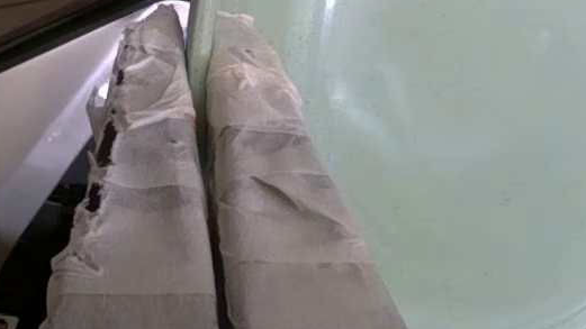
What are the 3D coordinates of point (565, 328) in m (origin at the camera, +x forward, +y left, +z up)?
(0.208, -0.067, -0.041)

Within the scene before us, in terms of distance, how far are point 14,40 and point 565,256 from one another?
1.192 feet

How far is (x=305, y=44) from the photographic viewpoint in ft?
0.512

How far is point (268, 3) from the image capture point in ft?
0.481

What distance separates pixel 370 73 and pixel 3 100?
0.336m

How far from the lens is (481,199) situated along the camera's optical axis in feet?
0.629

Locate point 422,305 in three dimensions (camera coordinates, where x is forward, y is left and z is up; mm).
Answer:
(189, -29, -33)

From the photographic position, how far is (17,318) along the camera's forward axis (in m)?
0.507

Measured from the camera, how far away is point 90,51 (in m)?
0.450

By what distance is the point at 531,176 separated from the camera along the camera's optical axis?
19.6 centimetres

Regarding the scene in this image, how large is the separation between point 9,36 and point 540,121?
0.367m

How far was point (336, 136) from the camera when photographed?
166 mm

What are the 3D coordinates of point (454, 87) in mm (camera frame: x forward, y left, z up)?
(179, -36, 18)

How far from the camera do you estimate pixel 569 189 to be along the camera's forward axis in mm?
202

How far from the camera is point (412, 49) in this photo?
6.73 inches

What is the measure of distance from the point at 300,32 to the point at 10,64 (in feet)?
1.106

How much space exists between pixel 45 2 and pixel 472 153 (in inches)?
22.13
